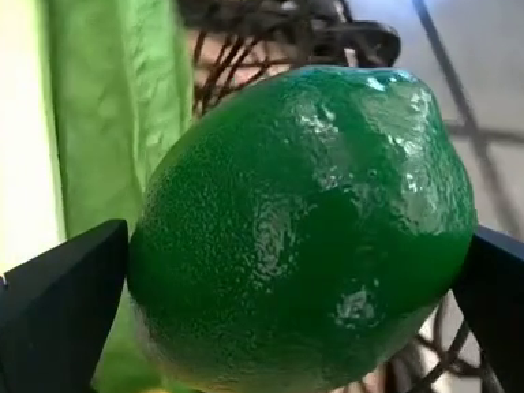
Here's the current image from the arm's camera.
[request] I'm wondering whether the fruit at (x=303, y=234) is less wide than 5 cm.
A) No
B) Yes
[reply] A
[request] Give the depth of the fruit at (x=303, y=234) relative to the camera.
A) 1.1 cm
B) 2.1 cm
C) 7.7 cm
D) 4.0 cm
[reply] C
